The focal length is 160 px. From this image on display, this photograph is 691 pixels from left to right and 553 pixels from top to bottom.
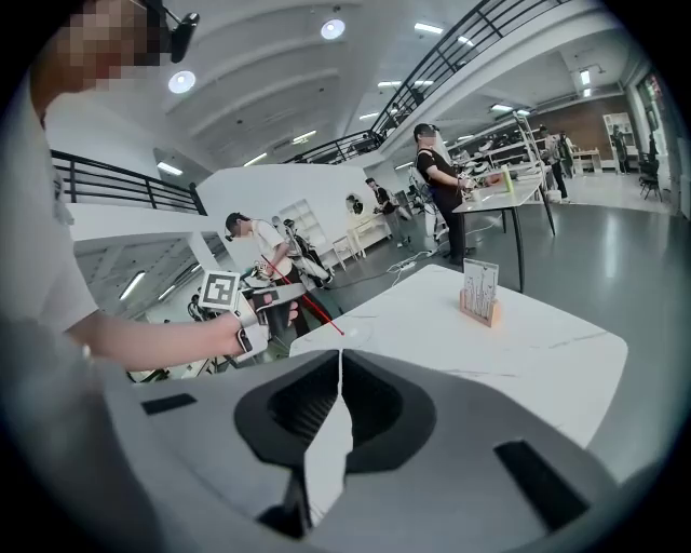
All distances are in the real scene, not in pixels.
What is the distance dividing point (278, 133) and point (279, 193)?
4741 mm

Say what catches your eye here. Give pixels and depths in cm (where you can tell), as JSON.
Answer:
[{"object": "stick", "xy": [321, 312]}, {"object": "card holder", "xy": [481, 292], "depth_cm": 31.1}]

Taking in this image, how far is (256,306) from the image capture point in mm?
269

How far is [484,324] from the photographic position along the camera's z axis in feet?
1.005

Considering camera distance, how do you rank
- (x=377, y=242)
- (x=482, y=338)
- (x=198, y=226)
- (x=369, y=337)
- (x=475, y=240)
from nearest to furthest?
(x=482, y=338) < (x=369, y=337) < (x=475, y=240) < (x=198, y=226) < (x=377, y=242)

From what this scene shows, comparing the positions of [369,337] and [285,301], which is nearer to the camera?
[285,301]

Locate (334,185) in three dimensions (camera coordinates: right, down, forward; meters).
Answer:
(-0.239, -2.136, 3.699)

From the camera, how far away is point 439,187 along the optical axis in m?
1.378

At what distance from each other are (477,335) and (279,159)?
8.841 meters

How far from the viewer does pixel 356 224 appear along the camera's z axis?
390.2cm

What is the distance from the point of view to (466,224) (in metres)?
2.700

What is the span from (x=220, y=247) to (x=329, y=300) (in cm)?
356.8

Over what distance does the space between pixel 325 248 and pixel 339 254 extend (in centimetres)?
35.8

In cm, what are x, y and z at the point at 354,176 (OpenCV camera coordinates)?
(27.2, -244.5, 379.5)

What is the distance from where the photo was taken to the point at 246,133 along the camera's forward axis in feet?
14.670

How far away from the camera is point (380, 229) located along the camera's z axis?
159.05 inches

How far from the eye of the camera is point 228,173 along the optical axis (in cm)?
306.8

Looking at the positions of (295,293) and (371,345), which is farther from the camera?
(371,345)
